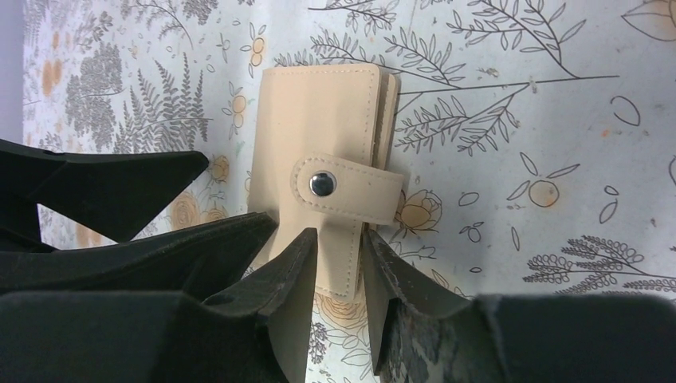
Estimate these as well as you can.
hand lined up w/ the tan card holder seen at (327, 103) to within 0.023m?
[a] No
[b] Yes
a

How much farther forward along the gripper's pointing direction is the tan card holder seen at (327, 103) than the fingertips?
[a] 0.128m
[b] 0.049m
[c] 0.080m
b

